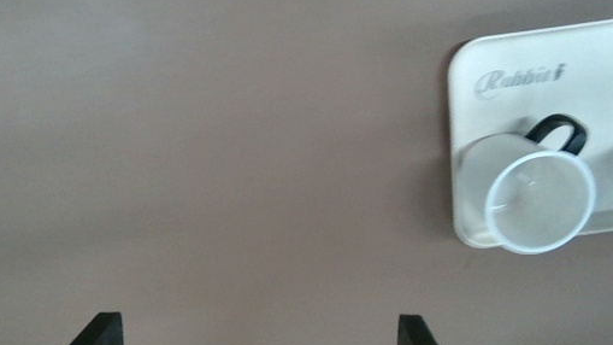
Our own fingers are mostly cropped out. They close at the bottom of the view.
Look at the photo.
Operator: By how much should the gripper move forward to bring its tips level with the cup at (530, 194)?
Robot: About 327 mm, forward only.
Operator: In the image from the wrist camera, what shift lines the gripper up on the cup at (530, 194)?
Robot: Translate 264 mm to the right and 0 mm up.
